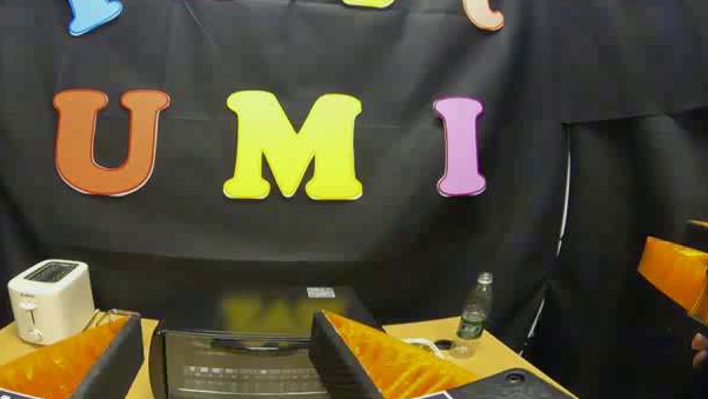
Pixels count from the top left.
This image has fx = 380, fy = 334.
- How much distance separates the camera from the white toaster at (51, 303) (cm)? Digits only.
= 46.4
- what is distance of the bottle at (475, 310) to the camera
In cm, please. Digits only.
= 66.2
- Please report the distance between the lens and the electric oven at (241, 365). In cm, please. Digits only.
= 43.8
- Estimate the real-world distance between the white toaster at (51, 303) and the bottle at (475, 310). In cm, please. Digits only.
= 75.8
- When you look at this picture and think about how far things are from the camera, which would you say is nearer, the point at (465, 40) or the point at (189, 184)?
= point at (189, 184)
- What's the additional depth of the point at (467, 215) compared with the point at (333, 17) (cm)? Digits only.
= 15.5
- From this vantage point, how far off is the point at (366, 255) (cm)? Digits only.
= 89.9
